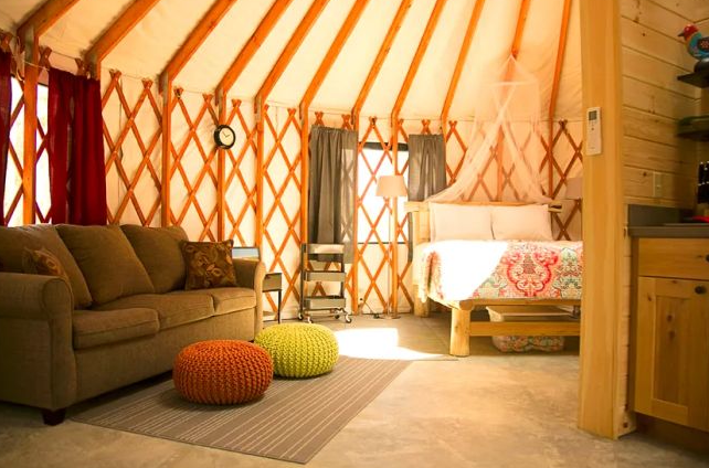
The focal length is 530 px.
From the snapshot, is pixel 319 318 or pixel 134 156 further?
pixel 319 318

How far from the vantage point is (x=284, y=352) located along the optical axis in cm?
270

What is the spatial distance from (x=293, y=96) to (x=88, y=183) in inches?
80.2

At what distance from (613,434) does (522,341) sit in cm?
150

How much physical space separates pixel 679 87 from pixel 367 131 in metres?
3.24

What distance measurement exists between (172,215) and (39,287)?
2.35 meters

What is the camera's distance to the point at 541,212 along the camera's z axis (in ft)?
16.3

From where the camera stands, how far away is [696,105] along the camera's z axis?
7.50 ft

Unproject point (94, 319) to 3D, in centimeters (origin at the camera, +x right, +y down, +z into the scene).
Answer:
(-108, 35, 218)

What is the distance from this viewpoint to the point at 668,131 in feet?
7.22

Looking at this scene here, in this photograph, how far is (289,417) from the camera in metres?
2.17

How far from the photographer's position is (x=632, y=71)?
2078 millimetres

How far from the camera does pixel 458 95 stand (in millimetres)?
5292

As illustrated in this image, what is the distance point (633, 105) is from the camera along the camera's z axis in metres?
2.07

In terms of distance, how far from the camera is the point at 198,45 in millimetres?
3975

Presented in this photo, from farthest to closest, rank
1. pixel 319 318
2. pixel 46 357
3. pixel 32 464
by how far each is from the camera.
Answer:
pixel 319 318 → pixel 46 357 → pixel 32 464

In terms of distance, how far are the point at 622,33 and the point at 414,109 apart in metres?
3.31

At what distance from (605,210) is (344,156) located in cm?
326

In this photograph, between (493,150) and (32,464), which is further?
(493,150)

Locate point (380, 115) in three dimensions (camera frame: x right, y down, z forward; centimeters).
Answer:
(26, -118, 528)

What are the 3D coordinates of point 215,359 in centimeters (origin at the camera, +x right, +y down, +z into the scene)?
(-59, 53, 224)

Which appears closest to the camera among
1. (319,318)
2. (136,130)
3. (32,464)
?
(32,464)

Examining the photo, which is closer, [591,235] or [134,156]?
[591,235]
